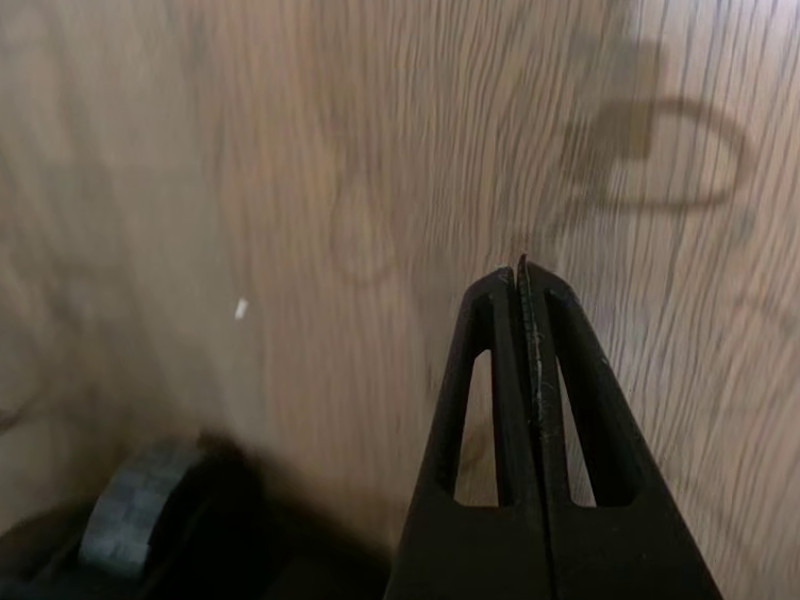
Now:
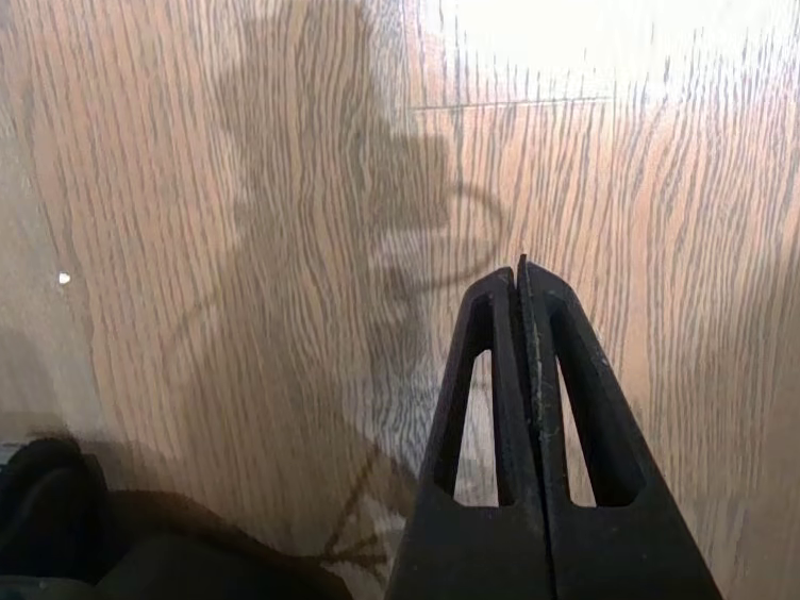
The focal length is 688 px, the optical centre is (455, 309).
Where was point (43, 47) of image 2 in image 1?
[236, 91]
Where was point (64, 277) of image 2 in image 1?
[242, 306]
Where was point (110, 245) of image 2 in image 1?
[286, 286]
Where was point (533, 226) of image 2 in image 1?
[742, 340]
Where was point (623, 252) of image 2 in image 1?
out of view
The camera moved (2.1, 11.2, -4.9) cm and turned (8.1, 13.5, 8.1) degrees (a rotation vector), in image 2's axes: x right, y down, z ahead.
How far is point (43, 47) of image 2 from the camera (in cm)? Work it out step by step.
In image 1: (236, 91)
Lens distortion: small
Corrected for the turn = (236, 91) rotated by (-8.1, -13.5, -8.1) degrees = (25, 223)
Disparity in y = 223 - 47 = 176 px
Pixels from centre = 223 - 309 = -86 px
Depth = (focal length · move down - pixels from centre · move ahead) / disparity = (688 · 11.2 - (-86) · (-4.9)) / 176 = (7705.6 - 421.4) / 176 = 7284.2 / 176 = 41.4 cm
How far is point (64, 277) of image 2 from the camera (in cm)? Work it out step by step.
In image 1: (242, 306)
Lens distortion: small
Corrected for the turn = (242, 306) rotated by (-8.1, -13.5, -8.1) degrees = (52, 456)
Disparity in y = 456 - 277 = 179 px
Pixels from centre = 456 - 309 = 147 px
Depth = (focal length · move down - pixels from centre · move ahead) / disparity = (688 · 11.2 - 147 · (-4.9)) / 179 = (7705.6 - (-720.3)) / 179 = 8425.9 / 179 = 47.1 cm
